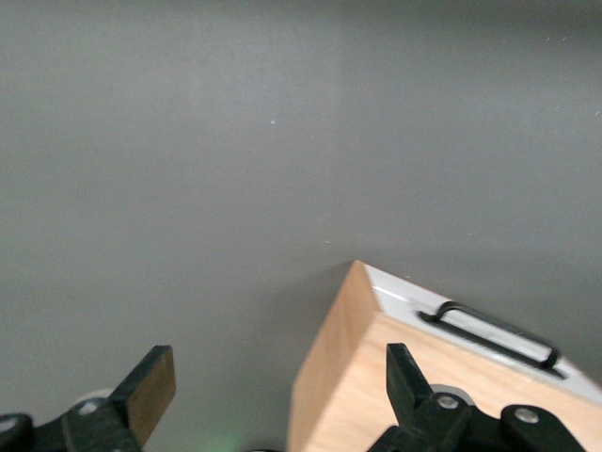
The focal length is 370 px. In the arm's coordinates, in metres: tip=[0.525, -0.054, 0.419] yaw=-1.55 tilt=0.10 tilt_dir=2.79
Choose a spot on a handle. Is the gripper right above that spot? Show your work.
Handle: pixel (435, 319)
Going straight down, the gripper lands at: (307, 220)
Gap right in the picture: about 0.160 m
Gap up in the picture: about -0.099 m
Picture right, in the arm's axes = (cos(yaw), sin(yaw)) = (cos(-1.55), sin(-1.55)) = (0.021, -1.000)
Picture up, in the arm's axes = (-sin(yaw), cos(yaw)) = (1.000, 0.021)
Move = gap right * picture right + gap up * picture up = 0.160 * (0.021, -1.000) + (-0.099) * (1.000, 0.021) = (-0.096, -0.162) m
Target = tip + move = (0.525, -0.054) + (-0.096, -0.162) = (0.429, -0.216) m
Distance to move = sqrt((-0.096)^2 + (-0.162)^2) = 0.188 m
Lined up (within 0.02 m)? 0.188 >= 0.02, so no
